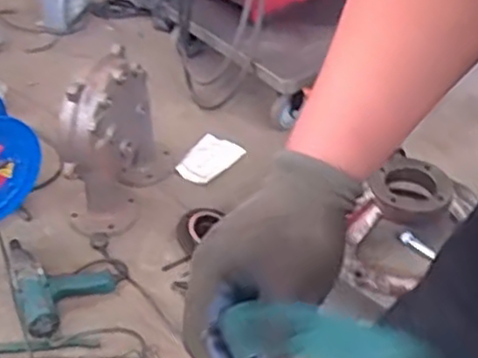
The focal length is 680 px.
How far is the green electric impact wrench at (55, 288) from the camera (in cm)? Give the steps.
Edges: (15, 279), (118, 279)
Physical span across the view ≈ 21.6 cm
Span in pixels = 118 - 15 = 103 px
Distance = focal length × physical span / span in pixels = 680 × 21.6 / 103 = 142.6 cm
